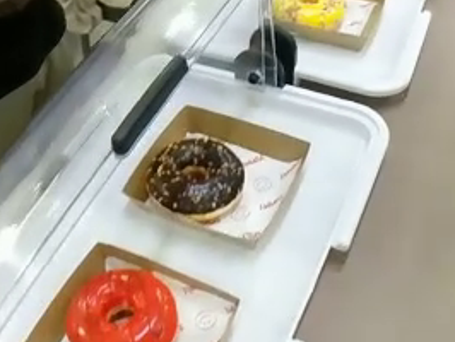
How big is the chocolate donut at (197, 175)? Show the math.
Actual span ~ 8.8 cm
Opposite edges: (158, 157), (238, 197)
Apparent span = sqrt((238 - 158)**2 + (197 - 157)**2) = 89 px
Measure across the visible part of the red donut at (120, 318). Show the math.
Actual span ~ 9.0 cm
Opposite edges: (67, 320), (177, 320)
Apparent span = 177 - 67 = 110 px
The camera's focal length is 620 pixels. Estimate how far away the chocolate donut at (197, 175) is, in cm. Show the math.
Depth = focal length * actual span / apparent span = 620 * 8.8 / 89 = 61.3 cm
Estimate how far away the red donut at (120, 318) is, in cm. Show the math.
Depth = focal length * actual span / apparent span = 620 * 9.0 / 110 = 50.7 cm
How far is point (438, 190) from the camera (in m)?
0.602
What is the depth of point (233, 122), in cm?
62.5
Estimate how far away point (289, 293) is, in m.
0.526
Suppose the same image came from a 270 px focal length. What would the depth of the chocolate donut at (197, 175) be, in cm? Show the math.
Depth = focal length * actual span / apparent span = 270 * 8.8 / 89 = 26.7 cm
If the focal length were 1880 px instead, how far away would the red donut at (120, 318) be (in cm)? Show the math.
Depth = focal length * actual span / apparent span = 1880 * 9.0 / 110 = 153.8 cm
